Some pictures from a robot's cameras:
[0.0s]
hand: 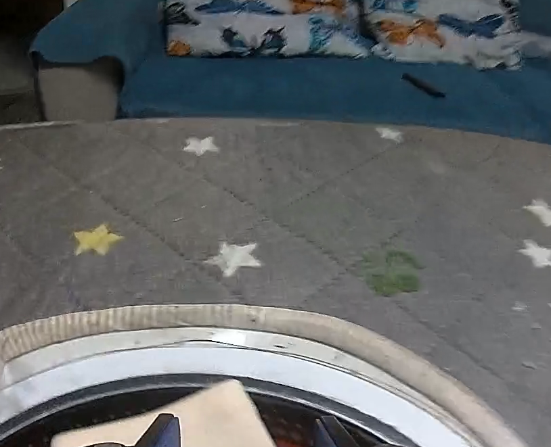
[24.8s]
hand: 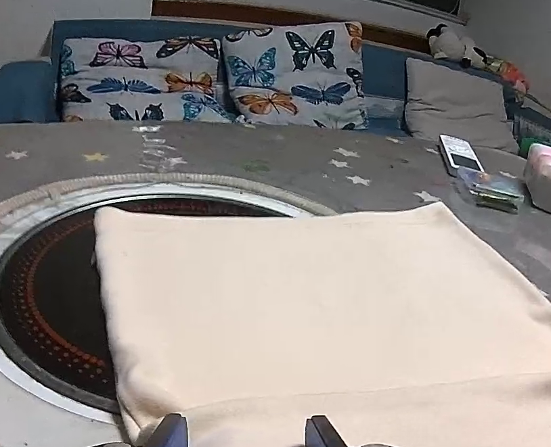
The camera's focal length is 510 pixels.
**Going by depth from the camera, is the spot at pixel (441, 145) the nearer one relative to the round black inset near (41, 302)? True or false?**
False

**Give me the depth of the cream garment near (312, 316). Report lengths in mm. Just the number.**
267

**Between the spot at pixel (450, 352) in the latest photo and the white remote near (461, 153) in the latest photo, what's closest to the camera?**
spot at pixel (450, 352) in the latest photo

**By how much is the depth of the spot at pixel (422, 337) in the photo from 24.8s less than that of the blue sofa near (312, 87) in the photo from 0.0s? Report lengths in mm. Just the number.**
992

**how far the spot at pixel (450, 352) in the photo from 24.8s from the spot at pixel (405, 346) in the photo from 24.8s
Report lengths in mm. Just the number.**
26

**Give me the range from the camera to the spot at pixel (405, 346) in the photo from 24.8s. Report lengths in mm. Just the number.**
253

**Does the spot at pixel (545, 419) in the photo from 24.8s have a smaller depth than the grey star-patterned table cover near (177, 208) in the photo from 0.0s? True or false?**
True

